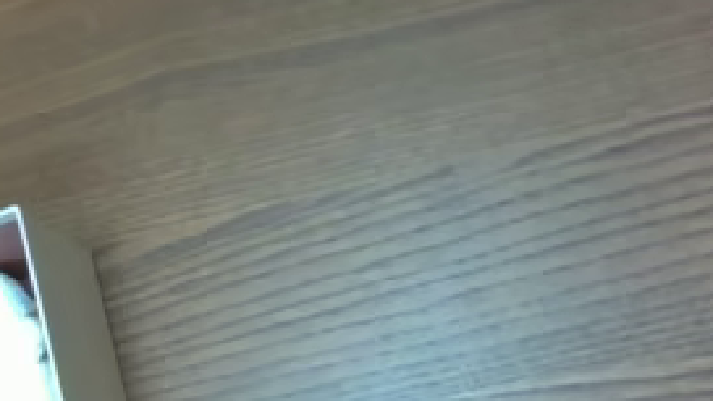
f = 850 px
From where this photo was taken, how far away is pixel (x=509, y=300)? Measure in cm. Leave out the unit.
44.5
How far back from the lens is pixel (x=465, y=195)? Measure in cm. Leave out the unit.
46.5
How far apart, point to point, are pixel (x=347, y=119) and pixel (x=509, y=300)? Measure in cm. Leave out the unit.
13.3
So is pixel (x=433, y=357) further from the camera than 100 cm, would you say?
no
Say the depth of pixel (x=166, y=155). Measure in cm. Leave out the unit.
49.4
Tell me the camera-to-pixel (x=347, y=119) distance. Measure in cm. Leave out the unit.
48.8
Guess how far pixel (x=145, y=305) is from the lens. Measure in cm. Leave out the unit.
46.6
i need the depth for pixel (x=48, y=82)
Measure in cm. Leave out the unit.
52.1
